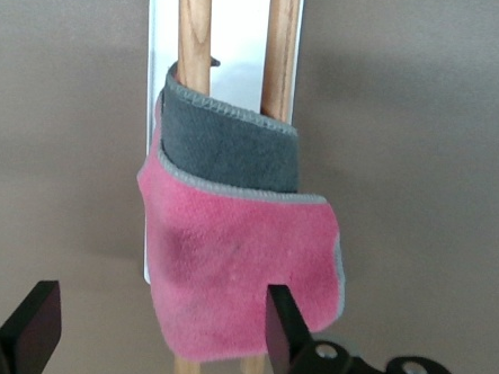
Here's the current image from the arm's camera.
For the cloth at column 244, row 258, what's the left/right correction for the gripper (inches)? Reply in plain English.
1.5 in to the right.
The cloth at column 244, row 258: still ahead of the fingertips after they advance 3.2 in in the direction they face? True or false?
False.
